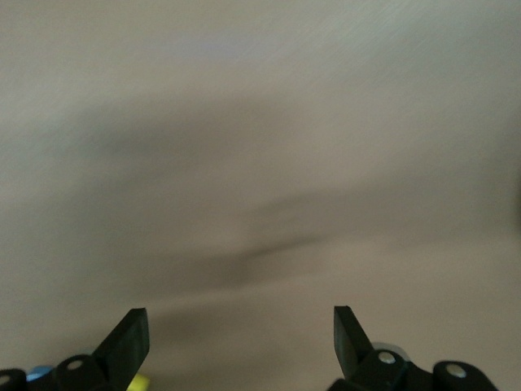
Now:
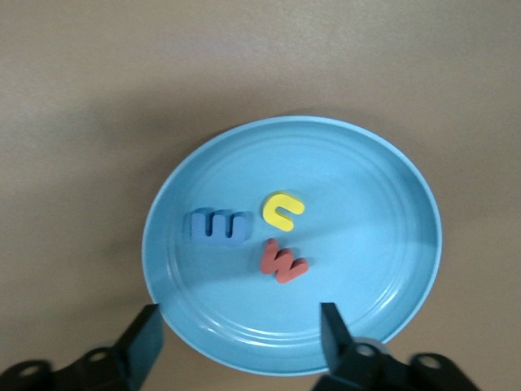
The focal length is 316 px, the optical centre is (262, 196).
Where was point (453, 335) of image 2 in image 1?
out of view
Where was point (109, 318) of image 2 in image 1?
[451, 246]
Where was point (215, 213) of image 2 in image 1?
out of view
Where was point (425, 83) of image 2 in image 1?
out of view
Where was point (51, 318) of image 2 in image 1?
[390, 244]
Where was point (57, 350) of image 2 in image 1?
[378, 284]
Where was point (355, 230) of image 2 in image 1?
out of view
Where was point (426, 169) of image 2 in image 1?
out of view
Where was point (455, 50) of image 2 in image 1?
out of view
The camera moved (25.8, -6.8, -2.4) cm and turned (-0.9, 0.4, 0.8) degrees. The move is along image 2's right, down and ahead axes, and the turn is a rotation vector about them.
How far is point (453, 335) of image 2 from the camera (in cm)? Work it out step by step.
In image 1: out of view, so can't triangulate
Depth ~ 26.6 cm
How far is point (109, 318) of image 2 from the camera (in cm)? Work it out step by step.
In image 1: (451, 246)
Lens distortion: small
Corrected for the turn = (451, 246) rotated by (0.9, -0.4, -0.8) degrees = (448, 238)
Shift in x = 448 - 109 = 339 px
Pixels from centre = 448 - 262 = 186 px
Depth = (focal length * move right - pixels from centre * move ahead) / shift = (316 * 25.8 - 186 * (-2.4)) / 339 = (8152.8 - (-446.4)) / 339 = 8599.2 / 339 = 25.4 cm
